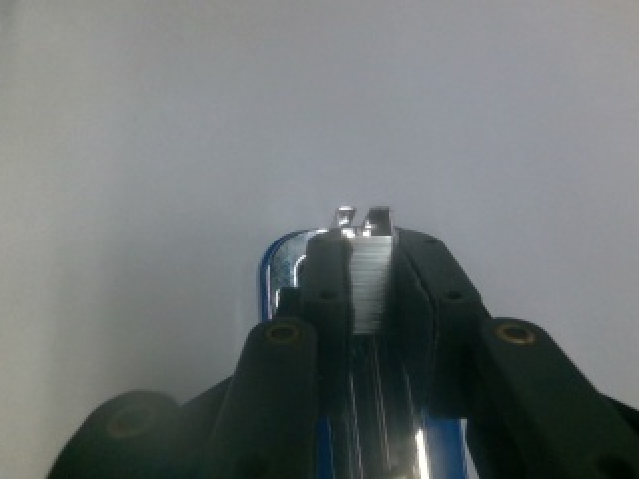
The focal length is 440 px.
1. depth of the rail at (370,278)
That's 9.2 cm.
2. distance camera the surface at (10,164)
Looks like 15.6 cm.
3. Find the distance between the surface at (486,448) and the camera.
The camera is 6.4 cm from the surface at (486,448).
